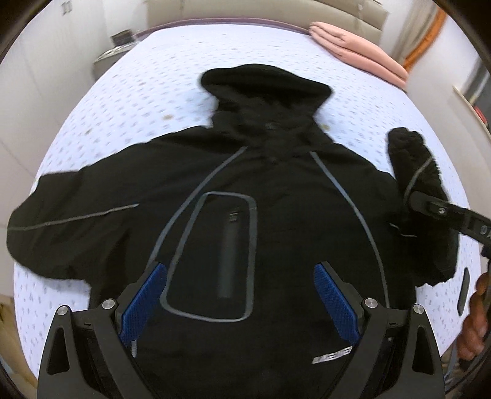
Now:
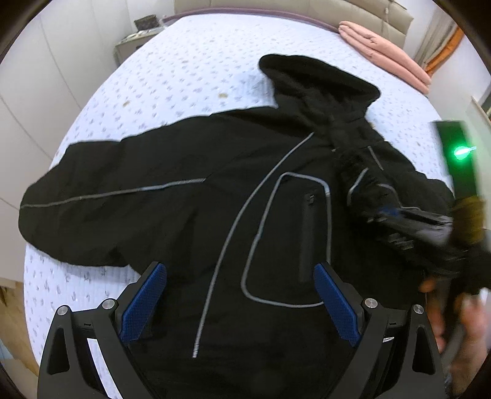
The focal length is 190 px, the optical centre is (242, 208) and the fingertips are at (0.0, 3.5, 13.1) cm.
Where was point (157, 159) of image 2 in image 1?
[102, 188]
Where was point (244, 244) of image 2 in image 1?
[165, 262]
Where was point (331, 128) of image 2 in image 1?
[266, 138]
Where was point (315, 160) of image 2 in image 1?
[243, 175]
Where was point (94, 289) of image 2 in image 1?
[64, 299]
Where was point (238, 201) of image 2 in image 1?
[161, 223]
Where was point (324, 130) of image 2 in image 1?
[259, 142]
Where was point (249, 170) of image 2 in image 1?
[175, 192]
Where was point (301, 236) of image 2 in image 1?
[220, 253]
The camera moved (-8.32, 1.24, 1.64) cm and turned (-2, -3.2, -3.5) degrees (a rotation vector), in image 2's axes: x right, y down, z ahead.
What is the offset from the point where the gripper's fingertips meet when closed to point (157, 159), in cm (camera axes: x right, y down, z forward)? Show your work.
In image 1: (102, 188)
Lens distortion: too large to triangulate
Estimated depth ~ 20.9 cm
Right of the camera ~ -10.4 cm
Down from the camera ~ -6.1 cm
Offset = (right, down, depth) - fingertips = (-10.4, -6.1, 20.9) - (0.0, 3.5, 13.1) = (-10.4, -9.6, 7.8) cm
Between the fingers? no
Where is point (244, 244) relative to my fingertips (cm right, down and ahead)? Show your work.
In image 1: (165, 262)
Lens distortion: too large to triangulate
Estimated depth ~ 19.1 cm
Right of the camera = (x - centre x) * depth / focal length = (244 - 242) * 19.1 / 190 = 0.2 cm
Down from the camera = (y - centre y) * depth / focal length = (244 - 208) * 19.1 / 190 = 3.6 cm
Offset = (right, down, depth) - fingertips = (0.2, 3.6, 19.1) - (0.0, 3.5, 13.1) = (0.2, 0.1, 6.0) cm
Between the fingers? no
